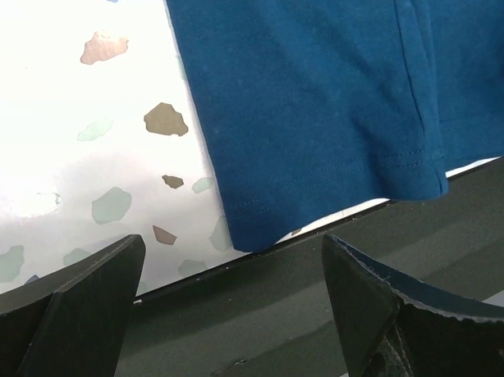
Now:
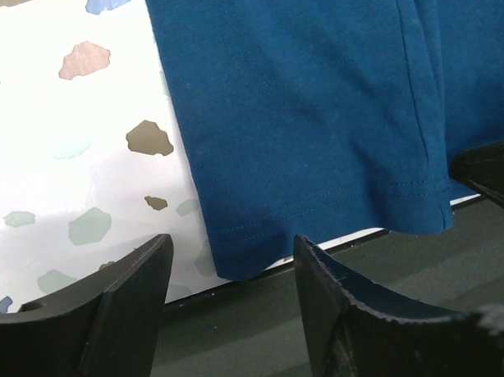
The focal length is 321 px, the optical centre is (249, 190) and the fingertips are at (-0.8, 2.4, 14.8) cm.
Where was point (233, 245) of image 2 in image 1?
[248, 218]
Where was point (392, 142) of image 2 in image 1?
[390, 116]
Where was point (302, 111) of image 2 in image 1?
[307, 91]
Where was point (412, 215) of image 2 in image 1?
[411, 182]
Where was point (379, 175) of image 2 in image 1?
[379, 149]
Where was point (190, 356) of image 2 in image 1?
[207, 328]
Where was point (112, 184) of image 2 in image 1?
[131, 164]
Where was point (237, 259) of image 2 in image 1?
[253, 231]
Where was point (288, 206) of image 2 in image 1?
[297, 181]
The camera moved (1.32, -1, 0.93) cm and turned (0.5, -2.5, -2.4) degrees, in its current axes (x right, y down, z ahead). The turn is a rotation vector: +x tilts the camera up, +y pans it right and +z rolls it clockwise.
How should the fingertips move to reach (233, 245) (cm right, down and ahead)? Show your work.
In image 1: (248, 218)
Lens distortion: small
Without the rotation = (248, 218) rotated by (-0.5, 2.5, 2.4) degrees = (261, 221)
Parallax in x = 261 − 233 = 28 px
Pixels from centre = 261 − 249 = 12 px
Depth = (focal length × move right − pixels from centre × move ahead) / parallax = (321 × 1.32 − 12 × 0.93) / 28 = (423.72 − 11.16) / 28 = 412.56 / 28 = 14.7 cm
Right of the camera = (x − centre x) × depth / focal length = (233 − 249) × 14.7 / 321 = -0.7 cm
Down from the camera = (y − centre y) × depth / focal length = (245 − 190) × 14.7 / 321 = 2.5 cm
Offset = (right, down, depth) − fingertips = (-0.7, 2.5, 14.7) − (-0.8, 2.4, 14.8) = (0.1, 0.1, -0.1) cm
If I closed now, would that point be between the fingertips? yes
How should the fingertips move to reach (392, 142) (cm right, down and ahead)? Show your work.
In image 1: (390, 116)
Lens distortion: small
Without the rotation = (390, 116) rotated by (-0.5, 2.5, 2.4) degrees = (410, 124)
Parallax in x = 410 − 392 = 18 px
Pixels from centre = 410 − 249 = 161 px
Depth = (focal length × move right − pixels from centre × move ahead) / parallax = (321 × 1.32 − 161 × 0.93) / 18 = (423.72 − 149.73) / 18 = 273.99 / 18 = 15.2 cm
Right of the camera = (x − centre x) × depth / focal length = (392 − 249) × 15.2 / 321 = 6.8 cm
Down from the camera = (y − centre y) × depth / focal length = (142 − 190) × 15.2 / 321 = -2.3 cm
Offset = (right, down, depth) − fingertips = (6.8, -2.3, 15.2) − (-0.8, 2.4, 14.8) = (7.6, -4.7, 0.4) cm
If I closed now, would that point be between the fingertips? no
